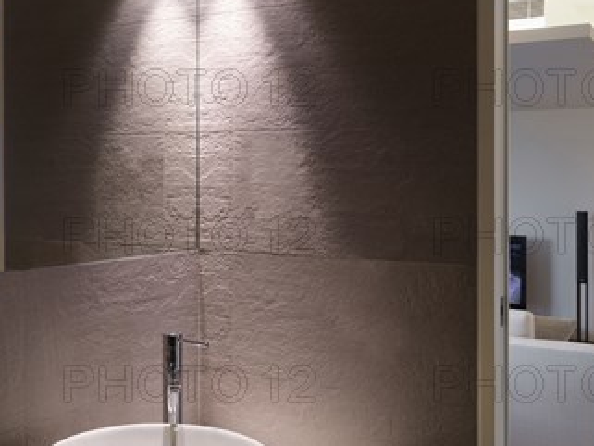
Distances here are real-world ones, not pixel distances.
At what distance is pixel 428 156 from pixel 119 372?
86 centimetres

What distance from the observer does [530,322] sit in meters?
4.43

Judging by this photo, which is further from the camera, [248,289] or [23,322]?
[248,289]

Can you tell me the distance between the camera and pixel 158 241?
1.98m

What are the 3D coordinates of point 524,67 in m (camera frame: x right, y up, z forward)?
(1.34, 0.92, 4.71)

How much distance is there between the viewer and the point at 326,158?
186 cm

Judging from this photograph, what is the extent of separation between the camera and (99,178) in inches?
73.1

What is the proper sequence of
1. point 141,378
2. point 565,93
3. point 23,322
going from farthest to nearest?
point 565,93
point 141,378
point 23,322

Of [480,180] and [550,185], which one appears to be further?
[550,185]

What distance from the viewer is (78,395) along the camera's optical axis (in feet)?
5.67

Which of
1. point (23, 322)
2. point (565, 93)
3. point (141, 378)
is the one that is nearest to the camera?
point (23, 322)

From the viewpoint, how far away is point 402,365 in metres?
1.80

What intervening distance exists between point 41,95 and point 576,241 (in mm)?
6099

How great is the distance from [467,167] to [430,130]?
115mm

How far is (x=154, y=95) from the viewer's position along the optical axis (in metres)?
1.97

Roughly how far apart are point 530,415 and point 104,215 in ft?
9.33

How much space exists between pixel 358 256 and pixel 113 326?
1.92 feet

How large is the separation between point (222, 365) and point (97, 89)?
0.76 metres

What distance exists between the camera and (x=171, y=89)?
1986 millimetres

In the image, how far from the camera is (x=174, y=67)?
1.99 meters

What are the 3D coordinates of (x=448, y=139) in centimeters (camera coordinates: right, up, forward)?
(33, 18, 172)

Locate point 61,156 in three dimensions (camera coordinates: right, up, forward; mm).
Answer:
(-535, 151, 1760)
